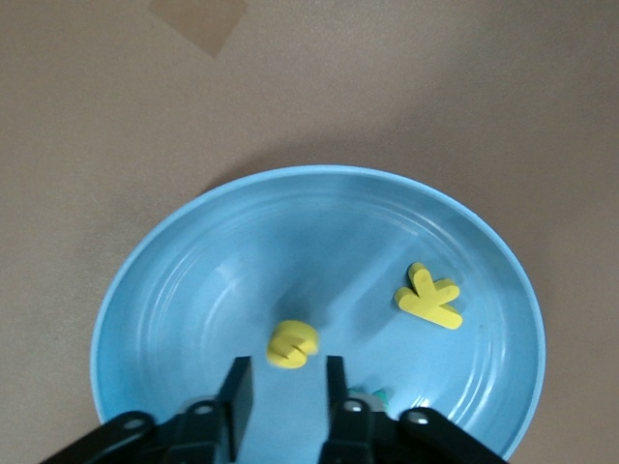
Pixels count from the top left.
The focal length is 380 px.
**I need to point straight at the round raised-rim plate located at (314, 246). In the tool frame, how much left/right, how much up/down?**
It's 1.1 cm to the right and 5.8 cm up in the gripper's frame.

